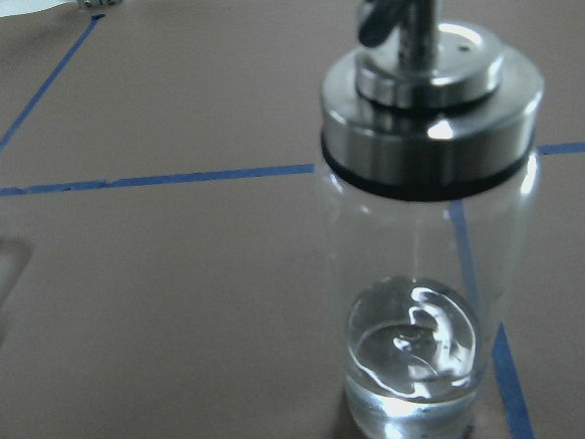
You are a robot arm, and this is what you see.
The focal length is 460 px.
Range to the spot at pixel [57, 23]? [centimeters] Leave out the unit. 63.3
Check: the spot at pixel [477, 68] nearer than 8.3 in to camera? Yep
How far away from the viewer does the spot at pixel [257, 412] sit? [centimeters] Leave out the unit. 22.8
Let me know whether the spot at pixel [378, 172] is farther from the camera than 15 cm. Nope
